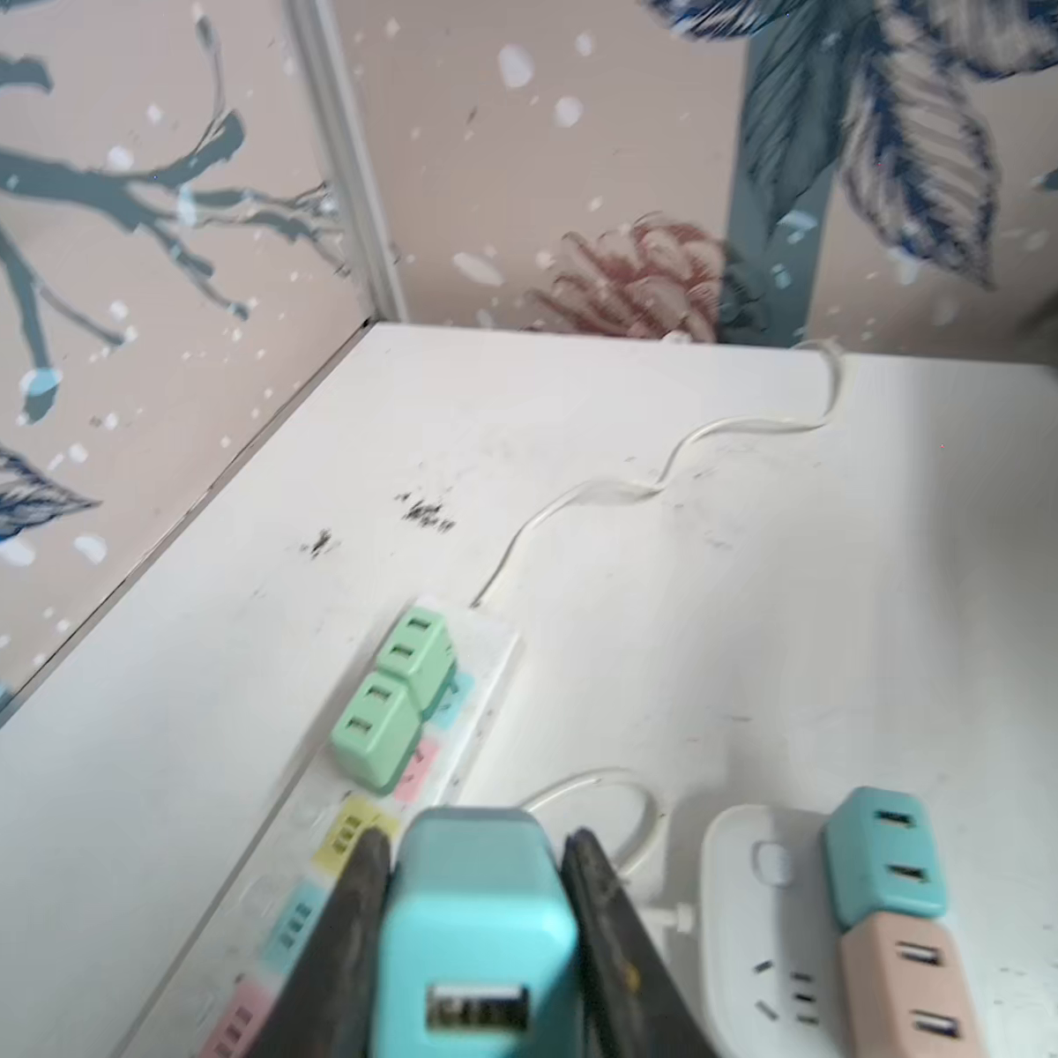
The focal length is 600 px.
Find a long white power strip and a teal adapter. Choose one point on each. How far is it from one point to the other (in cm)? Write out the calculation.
Long white power strip: pixel (205, 1016), depth ~ 26.2 cm
Teal adapter: pixel (475, 994), depth ~ 7.1 cm
Difference in the image plane ~ 19.4 cm
Depth difference = 26.2 - 7.1 = 19.1 cm
Distance = sqrt(difference in the image plane**2 + depth difference**2) = sqrt(19.4**2 + 19.1**2) = 27.2 cm
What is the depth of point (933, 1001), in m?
0.191
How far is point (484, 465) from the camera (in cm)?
53.3
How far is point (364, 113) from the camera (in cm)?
65.2
